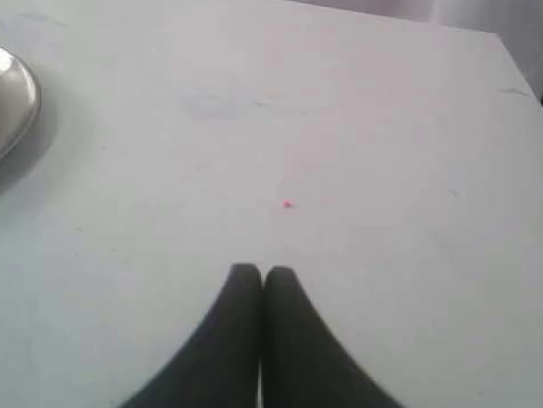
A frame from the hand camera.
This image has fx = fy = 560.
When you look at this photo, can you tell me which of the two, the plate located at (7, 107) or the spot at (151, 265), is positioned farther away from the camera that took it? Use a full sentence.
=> Of the pair the plate located at (7, 107) and the spot at (151, 265), the one farther out is the plate located at (7, 107).
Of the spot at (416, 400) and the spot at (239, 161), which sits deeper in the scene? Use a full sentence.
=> Between the spot at (416, 400) and the spot at (239, 161), the one lying at greater depth is the spot at (239, 161).
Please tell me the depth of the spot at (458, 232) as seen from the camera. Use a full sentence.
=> From the viewpoint of this photo, the spot at (458, 232) is 399 mm away.
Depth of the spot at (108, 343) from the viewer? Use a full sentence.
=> The camera is separated from the spot at (108, 343) by 302 mm.
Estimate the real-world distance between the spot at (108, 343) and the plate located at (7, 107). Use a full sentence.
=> The real-world distance between the spot at (108, 343) and the plate located at (7, 107) is approximately 230 mm.
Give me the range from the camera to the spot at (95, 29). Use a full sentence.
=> Measured from the camera, the spot at (95, 29) is 564 mm away.
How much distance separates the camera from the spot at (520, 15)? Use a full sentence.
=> The range from the camera to the spot at (520, 15) is 676 mm.
